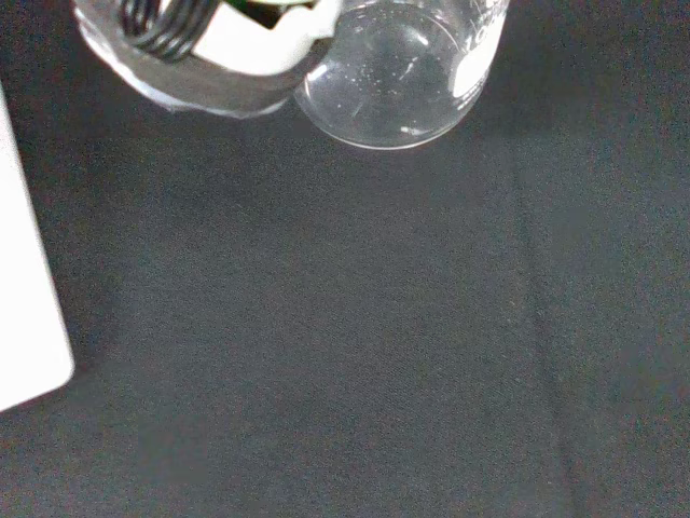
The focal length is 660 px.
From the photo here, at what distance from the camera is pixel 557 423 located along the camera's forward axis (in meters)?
0.234

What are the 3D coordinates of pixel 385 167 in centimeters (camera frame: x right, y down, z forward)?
(1.6, -3.9, 27.4)

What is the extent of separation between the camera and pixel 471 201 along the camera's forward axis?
26.6 centimetres

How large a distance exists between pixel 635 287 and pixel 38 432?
22.7 cm

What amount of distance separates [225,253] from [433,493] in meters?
0.120

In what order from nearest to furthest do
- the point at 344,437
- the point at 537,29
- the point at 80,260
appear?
the point at 344,437, the point at 80,260, the point at 537,29

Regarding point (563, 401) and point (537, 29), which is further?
point (537, 29)

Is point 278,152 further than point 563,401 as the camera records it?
Yes

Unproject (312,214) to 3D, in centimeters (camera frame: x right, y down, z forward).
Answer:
(-1.5, -1.9, 26.8)

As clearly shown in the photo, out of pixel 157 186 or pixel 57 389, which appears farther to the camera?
pixel 157 186

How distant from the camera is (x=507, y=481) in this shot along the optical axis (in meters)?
0.228

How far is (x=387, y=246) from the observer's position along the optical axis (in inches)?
10.29

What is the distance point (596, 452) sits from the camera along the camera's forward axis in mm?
230

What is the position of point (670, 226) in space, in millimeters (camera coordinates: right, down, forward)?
(125, -13, 258)

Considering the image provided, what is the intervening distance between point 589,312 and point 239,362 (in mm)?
132

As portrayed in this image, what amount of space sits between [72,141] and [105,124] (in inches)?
0.61

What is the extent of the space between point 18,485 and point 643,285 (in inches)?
9.40

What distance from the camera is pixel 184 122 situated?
0.288m

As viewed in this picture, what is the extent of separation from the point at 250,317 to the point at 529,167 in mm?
128

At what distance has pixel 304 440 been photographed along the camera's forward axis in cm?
23.6

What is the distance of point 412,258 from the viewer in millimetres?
259

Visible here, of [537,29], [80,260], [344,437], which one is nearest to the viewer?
[344,437]

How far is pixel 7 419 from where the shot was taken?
0.244 m
